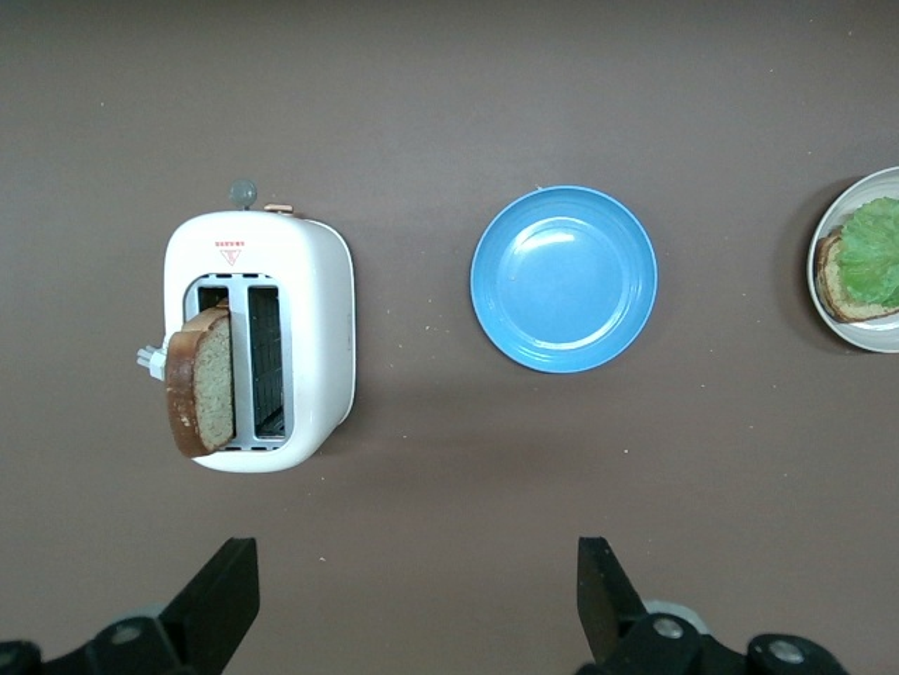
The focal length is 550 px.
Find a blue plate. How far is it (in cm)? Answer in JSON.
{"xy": [563, 266], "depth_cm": 59.2}
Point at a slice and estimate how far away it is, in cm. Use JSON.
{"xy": [198, 362], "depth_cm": 38.9}
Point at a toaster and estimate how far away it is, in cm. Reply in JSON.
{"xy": [278, 266], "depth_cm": 43.9}
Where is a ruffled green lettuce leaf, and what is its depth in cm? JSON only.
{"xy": [868, 256], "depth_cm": 55.9}
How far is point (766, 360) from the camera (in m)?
0.615
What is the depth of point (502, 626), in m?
0.658
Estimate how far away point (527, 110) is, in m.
0.577
